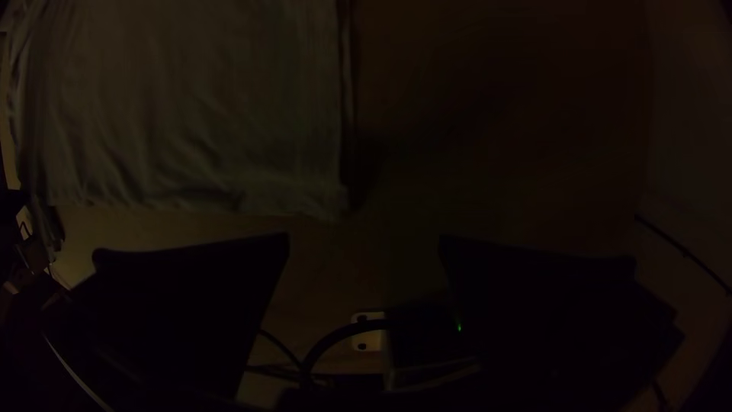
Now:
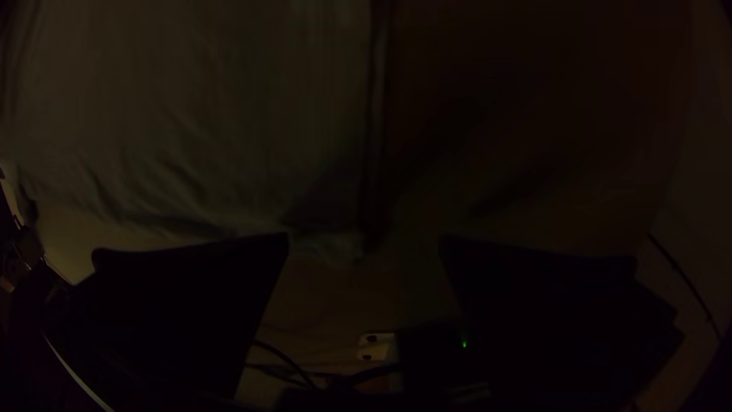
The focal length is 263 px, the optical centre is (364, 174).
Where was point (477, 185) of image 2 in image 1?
[433, 143]
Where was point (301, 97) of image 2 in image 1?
[294, 80]
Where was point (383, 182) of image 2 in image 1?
[355, 142]
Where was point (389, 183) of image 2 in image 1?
[360, 143]
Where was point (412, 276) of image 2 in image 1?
[392, 238]
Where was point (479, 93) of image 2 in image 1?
[420, 69]
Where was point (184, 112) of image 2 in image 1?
[210, 96]
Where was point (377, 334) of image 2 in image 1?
[367, 313]
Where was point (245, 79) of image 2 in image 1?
[257, 70]
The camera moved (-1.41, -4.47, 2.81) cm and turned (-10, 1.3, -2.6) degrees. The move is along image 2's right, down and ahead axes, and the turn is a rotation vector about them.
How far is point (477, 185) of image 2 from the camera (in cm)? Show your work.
In image 1: (433, 143)
Lens distortion: too large to triangulate
Depth by eye ≈ 10.9 cm
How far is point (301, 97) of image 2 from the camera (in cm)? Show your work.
In image 1: (294, 80)
Lens distortion: small
Without the rotation = (294, 80) rotated by (10, -1.3, 2.6) degrees = (287, 20)
Parallax in y = 20 − 97 = -77 px
Pixels from centre = 20 − 174 = -154 px
Depth = (focal length × move down − pixels from centre × move ahead) / parallax = (263 × (-4.47) − (-154) × 2.81) / (-77) = (-1175.61 − (-432.74)) / (-77) = -742.87 / (-77) = 9.6 cm
